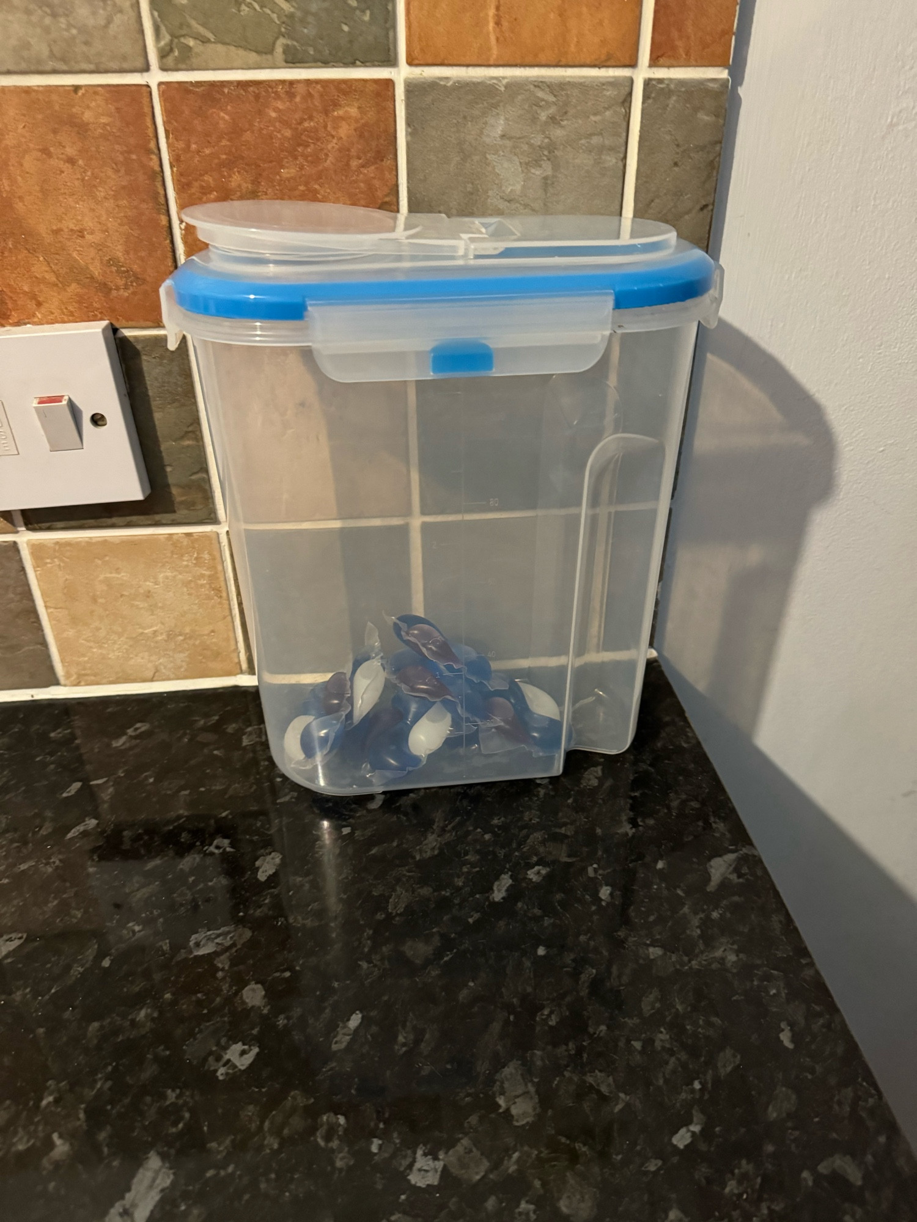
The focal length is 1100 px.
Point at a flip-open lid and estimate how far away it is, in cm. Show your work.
Pixel: (431, 288)
Edge pixels: (167, 283), (715, 293)
Span in the image = √((715 - 167)² + (293 - 283)²) = 548 px
Actual span ≈ 19.7 cm
Depth = focal length · actual span / span in the image = 1100 · 19.7 / 548 = 39.5 cm
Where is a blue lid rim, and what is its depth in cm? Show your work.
Pixel: (441, 287)
Edge pixels: (177, 298), (713, 276)
Span in the image = √((713 - 177)² + (298 - 276)²) = 536 px
Actual span ≈ 18.9 cm
Depth = focal length · actual span / span in the image = 1100 · 18.9 / 536 = 38.8 cm
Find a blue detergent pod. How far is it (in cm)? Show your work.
Pixel: (318, 721)
Edge pixels: (293, 762), (345, 674)
Span in the image = √((345 - 293)² + (762 - 674)²) = 102 px
Actual span ≈ 4.5 cm
Depth = focal length · actual span / span in the image = 1100 · 4.5 / 102 = 48.5 cm
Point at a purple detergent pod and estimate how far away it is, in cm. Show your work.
Pixel: (367, 676)
Edge pixels: (358, 723), (374, 625)
Span in the image = √((374 - 358)² + (723 - 625)²) = 99 px
Actual span ≈ 4.2 cm
Depth = focal length · actual span / span in the image = 1100 · 4.2 / 99 = 46.7 cm
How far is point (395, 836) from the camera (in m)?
0.477
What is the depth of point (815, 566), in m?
0.505
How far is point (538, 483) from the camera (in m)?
0.440
